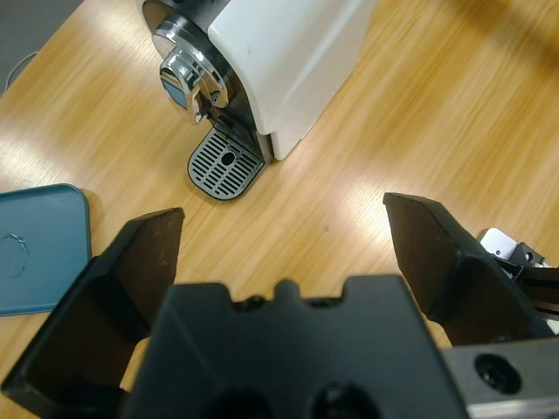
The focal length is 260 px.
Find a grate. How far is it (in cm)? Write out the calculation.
Position in the image: (224, 169)
Edge pixels: (196, 150), (248, 185)
Apparent size = sqrt((248 - 196)**2 + (185 - 150)**2) = 63 px
True size ~ 8.3 cm
Distance = focal length * true size / apparent size = 260 * 8.3 / 63 = 34.3 cm
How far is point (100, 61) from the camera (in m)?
0.38
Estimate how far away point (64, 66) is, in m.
0.38
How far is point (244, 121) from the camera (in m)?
0.24
